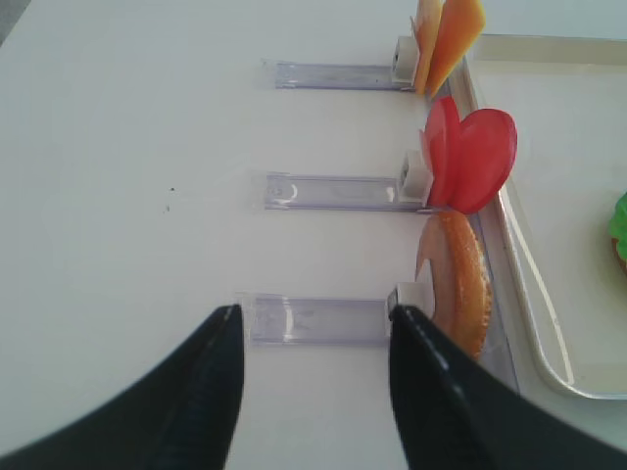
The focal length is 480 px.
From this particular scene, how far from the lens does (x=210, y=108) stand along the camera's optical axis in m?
0.454

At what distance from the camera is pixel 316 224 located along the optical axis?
0.379m

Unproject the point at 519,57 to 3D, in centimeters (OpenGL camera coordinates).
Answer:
(21.1, 16.1, -49.9)

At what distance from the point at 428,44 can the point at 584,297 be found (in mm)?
238

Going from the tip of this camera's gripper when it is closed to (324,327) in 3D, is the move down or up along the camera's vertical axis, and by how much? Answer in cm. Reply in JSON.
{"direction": "down", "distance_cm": 5.0}

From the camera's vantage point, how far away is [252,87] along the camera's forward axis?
473 millimetres

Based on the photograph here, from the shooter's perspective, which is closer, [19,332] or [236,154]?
[19,332]

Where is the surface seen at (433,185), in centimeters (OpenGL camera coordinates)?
(8.9, 2.1, -35.9)

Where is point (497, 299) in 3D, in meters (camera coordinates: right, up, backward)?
(0.130, -0.061, -0.344)

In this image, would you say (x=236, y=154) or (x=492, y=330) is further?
(x=236, y=154)

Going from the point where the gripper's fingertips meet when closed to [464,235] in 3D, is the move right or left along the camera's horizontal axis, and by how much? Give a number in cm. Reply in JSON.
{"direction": "right", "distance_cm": 8.0}

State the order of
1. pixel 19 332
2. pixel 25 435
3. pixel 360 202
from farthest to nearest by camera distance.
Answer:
pixel 360 202, pixel 19 332, pixel 25 435

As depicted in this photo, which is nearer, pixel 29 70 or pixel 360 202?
pixel 360 202

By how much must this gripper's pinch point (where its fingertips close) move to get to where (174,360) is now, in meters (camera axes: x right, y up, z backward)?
(-0.027, 0.001, 0.033)

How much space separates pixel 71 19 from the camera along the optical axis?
1.747ft

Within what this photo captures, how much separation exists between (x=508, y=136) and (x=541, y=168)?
0.109 metres

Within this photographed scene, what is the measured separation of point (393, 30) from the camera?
1.739 feet

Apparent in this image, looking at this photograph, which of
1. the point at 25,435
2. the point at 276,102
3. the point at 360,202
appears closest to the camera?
the point at 25,435

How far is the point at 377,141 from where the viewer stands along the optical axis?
43.4 centimetres

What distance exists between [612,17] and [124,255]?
567 millimetres

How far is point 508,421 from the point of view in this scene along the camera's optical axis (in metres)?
0.070

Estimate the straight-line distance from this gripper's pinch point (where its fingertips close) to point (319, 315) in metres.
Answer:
0.217

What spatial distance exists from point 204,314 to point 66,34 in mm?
370

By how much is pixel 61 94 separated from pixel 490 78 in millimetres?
418

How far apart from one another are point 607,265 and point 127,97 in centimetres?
43.5

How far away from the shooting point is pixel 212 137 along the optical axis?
0.432 m

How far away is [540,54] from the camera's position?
0.496 m
